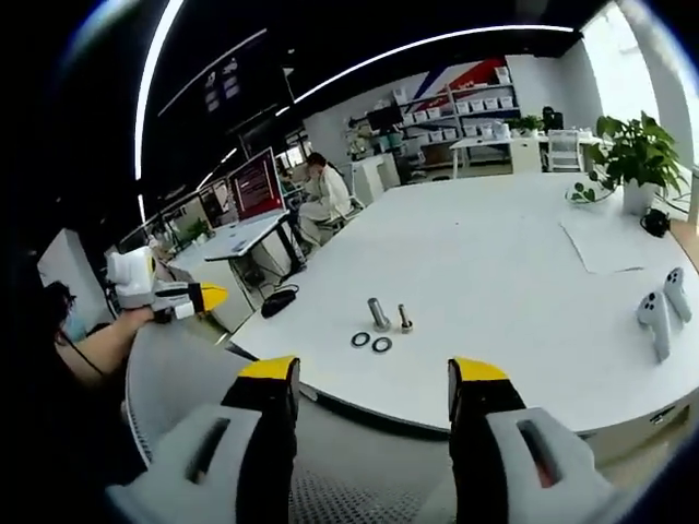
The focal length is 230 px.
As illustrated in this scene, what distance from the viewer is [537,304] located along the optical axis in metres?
0.32

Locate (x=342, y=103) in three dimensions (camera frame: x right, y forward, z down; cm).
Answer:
(-66.0, 530.3, -435.4)

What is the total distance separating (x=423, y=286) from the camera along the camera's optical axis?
488mm

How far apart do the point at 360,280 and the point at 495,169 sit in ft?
13.75

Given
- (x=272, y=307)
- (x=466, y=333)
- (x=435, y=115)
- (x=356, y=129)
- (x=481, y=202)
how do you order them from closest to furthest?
(x=466, y=333) < (x=272, y=307) < (x=481, y=202) < (x=435, y=115) < (x=356, y=129)

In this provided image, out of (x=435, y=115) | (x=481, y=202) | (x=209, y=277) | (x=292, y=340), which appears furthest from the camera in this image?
(x=435, y=115)

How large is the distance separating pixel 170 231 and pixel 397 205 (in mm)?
4714

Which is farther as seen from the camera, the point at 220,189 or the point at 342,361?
the point at 220,189

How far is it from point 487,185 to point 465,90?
476.3cm

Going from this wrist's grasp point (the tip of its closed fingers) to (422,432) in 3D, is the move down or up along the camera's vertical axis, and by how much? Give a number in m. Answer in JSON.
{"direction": "down", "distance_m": 0.173}

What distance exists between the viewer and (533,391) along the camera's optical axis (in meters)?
0.21

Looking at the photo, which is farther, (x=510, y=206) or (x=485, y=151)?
(x=485, y=151)

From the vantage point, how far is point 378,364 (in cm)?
35.2

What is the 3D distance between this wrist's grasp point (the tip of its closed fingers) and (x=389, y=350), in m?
0.26

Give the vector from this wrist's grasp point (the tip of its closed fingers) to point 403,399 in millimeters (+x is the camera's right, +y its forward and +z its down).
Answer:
(42, 154, 142)

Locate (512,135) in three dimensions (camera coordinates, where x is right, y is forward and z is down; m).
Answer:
(2.116, 2.474, -1.793)

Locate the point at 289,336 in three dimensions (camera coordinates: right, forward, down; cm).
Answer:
(-17.1, 47.9, 17.3)

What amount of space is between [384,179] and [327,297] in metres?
3.94

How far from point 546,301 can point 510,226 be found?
31.7cm

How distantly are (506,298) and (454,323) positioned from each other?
11.3 cm

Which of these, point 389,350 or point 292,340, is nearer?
point 389,350

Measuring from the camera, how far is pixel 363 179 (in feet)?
12.02

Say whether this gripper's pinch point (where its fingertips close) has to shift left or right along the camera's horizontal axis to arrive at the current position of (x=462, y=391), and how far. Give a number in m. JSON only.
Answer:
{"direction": "right", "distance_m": 0.024}

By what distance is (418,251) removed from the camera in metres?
0.62

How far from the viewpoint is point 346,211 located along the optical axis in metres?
2.47

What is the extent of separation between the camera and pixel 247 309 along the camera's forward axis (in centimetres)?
207.8

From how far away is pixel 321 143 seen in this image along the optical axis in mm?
5967
